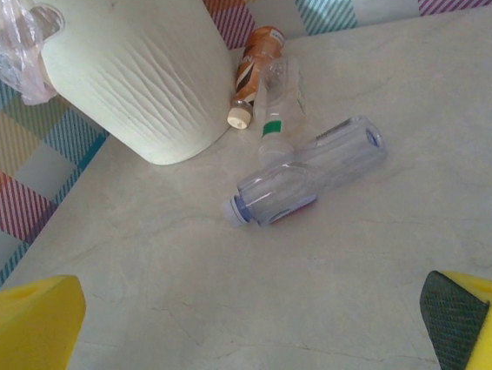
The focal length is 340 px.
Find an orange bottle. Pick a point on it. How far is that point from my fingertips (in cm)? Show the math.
Where the fingertips would meet: at (252, 291), depth: about 9.3 cm
Orange bottle: at (265, 41), depth: about 51.6 cm
Ahead = object depth - fingertip depth = 51.6 - 9.3 = 42.3 cm
Right of the fingertips: about 2.6 cm
Down from the fingertips: about -21.8 cm
Distance = sqrt(ahead^2 + right^2 + down^2) = sqrt(42.3^2 + 2.6^2 + (-21.8)^2) = 47.7 cm
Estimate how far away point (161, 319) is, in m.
0.38
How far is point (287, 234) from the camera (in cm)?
36.6
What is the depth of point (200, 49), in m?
0.45
